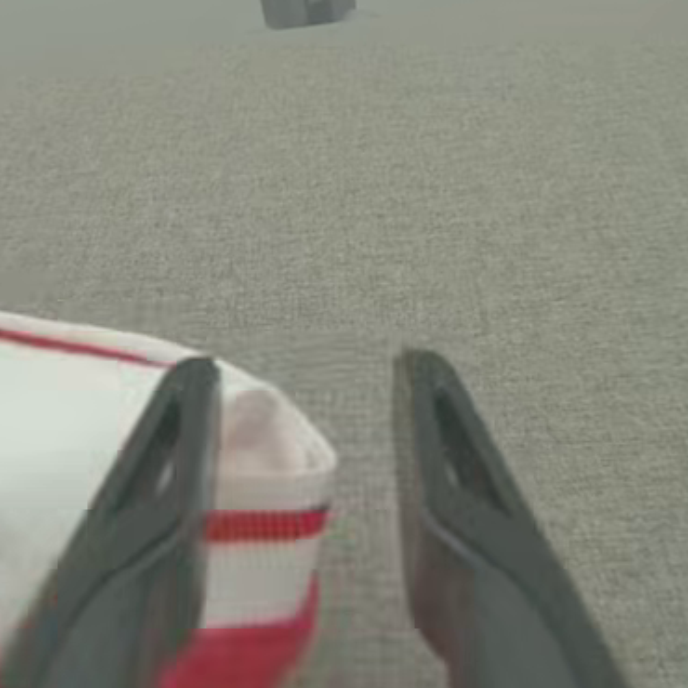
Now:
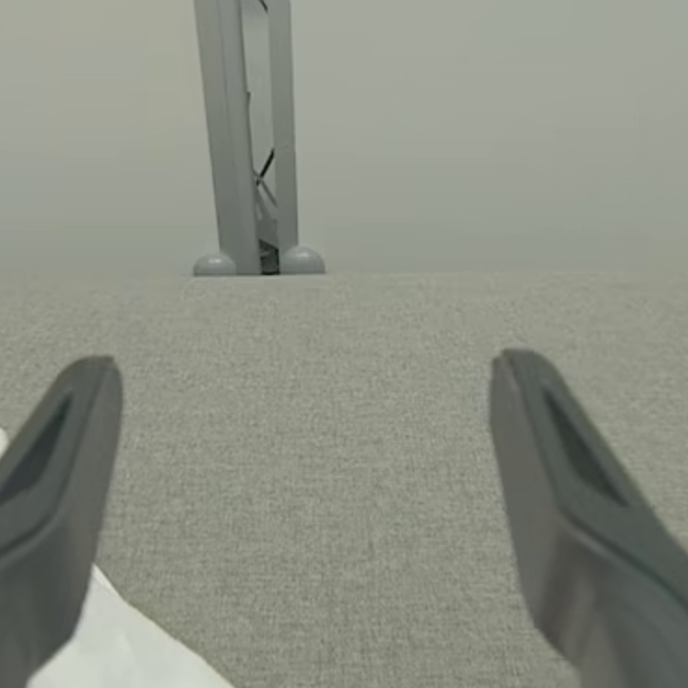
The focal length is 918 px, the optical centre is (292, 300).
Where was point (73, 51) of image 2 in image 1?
out of view
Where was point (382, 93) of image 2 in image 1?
out of view
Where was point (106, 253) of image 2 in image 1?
[139, 42]
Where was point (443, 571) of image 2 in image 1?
[586, 341]
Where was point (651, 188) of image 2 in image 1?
out of view
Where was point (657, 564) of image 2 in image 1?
on the gripper
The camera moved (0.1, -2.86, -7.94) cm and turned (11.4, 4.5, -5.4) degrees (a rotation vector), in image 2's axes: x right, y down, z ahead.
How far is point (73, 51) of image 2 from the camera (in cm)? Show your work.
Match in image 1: out of view, so can't triangulate
Depth ~ 72.0 cm
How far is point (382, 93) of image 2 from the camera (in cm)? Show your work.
Match in image 1: out of view, so can't triangulate
Depth ~ 73.9 cm
